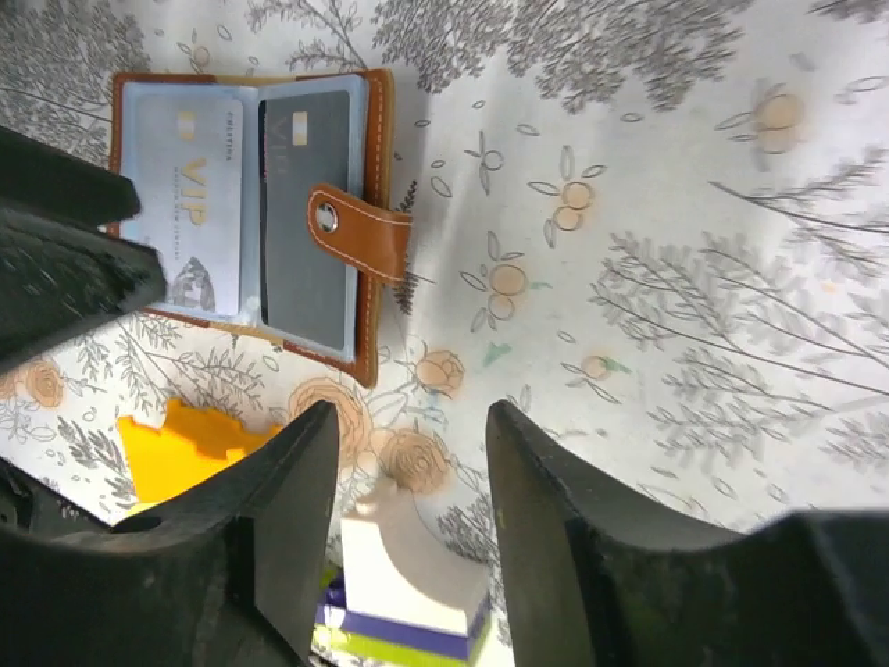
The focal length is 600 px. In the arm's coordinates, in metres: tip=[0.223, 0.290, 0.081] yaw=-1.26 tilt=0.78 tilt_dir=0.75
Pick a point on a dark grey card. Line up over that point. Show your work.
Dark grey card: at (307, 118)
Spot straight below the gripper: (497, 354)
Gap right in the picture ≈ -0.059 m
Gap up in the picture ≈ 0.083 m
Picture right, in the arm's axes = (cos(yaw), sin(yaw)) = (cos(-1.26), sin(-1.26)) = (0.306, -0.952)
Picture up, in the arm's axes = (-sin(yaw), cos(yaw)) = (0.952, 0.306)
Move = gap right × picture right + gap up × picture up = -0.059 × (0.306, -0.952) + 0.083 × (0.952, 0.306) = (0.061, 0.082) m
New position = tip + move = (0.223, 0.290) + (0.061, 0.082) = (0.284, 0.372) m
Length of the move = √(0.061² + 0.082²) = 0.102 m
Lined up before the move (within 0.02 m)? 0.102 ≥ 0.02, so no
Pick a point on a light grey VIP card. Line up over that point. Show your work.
Light grey VIP card: at (185, 173)
Spot straight below the gripper: (497, 354)
Gap right in the picture ≈ -0.129 m
Gap up in the picture ≈ 0.070 m
Picture right, in the arm's axes = (cos(yaw), sin(yaw)) = (cos(-1.26), sin(-1.26)) = (0.306, -0.952)
Picture up, in the arm's axes = (-sin(yaw), cos(yaw)) = (0.952, 0.306)
Move = gap right × picture right + gap up × picture up = -0.129 × (0.306, -0.952) + 0.070 × (0.952, 0.306) = (0.027, 0.144) m
New position = tip + move = (0.223, 0.290) + (0.027, 0.144) = (0.250, 0.434) m
Length of the move = √(0.027² + 0.144²) = 0.147 m
Lined up before the move (within 0.02 m)? 0.147 ≥ 0.02, so no
